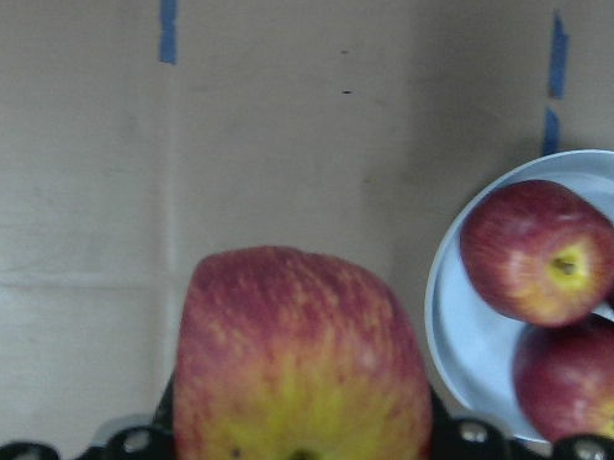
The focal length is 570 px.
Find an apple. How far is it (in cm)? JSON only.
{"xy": [301, 373], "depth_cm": 10.8}
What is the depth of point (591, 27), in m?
0.344
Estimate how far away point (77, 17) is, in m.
0.337
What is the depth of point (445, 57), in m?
0.345
